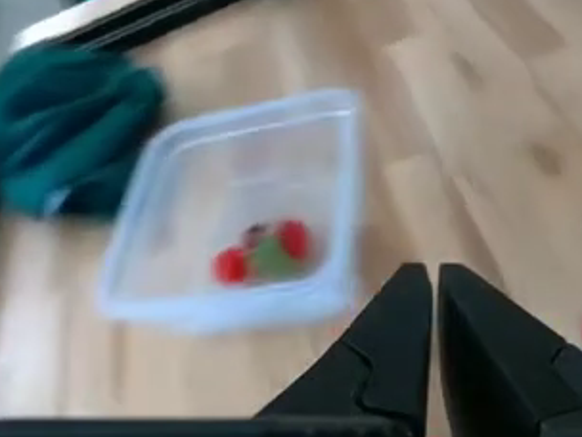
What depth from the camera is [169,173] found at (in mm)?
488

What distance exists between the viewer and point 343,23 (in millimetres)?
628

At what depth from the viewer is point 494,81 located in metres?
0.487

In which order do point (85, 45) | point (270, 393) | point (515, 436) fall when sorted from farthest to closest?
1. point (85, 45)
2. point (270, 393)
3. point (515, 436)

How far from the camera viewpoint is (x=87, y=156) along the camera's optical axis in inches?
22.71

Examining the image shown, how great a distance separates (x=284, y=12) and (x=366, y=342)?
26.05 inches

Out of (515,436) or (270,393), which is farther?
(270,393)

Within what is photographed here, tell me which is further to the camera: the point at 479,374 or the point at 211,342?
the point at 211,342

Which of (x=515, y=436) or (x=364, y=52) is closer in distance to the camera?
(x=515, y=436)

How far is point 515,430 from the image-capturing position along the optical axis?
0.203 ft

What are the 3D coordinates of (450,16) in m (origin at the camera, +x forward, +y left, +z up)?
(0.565, -0.152, 0.192)

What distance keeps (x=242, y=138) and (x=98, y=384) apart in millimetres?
208

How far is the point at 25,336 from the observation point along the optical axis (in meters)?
0.529

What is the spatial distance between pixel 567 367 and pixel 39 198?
57.3 cm

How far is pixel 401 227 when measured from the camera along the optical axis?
437mm

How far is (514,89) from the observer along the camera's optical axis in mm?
473

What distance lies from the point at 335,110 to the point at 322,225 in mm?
87

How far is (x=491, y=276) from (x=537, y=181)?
8.2 cm

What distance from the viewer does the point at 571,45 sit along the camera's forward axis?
47.7 cm

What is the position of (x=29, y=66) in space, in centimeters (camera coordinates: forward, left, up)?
(70.5, 27.6, 16.5)

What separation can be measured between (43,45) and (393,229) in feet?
1.935

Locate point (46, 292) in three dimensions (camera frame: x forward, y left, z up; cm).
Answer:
(55.2, 19.8, -6.0)

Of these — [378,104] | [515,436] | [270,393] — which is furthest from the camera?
[378,104]
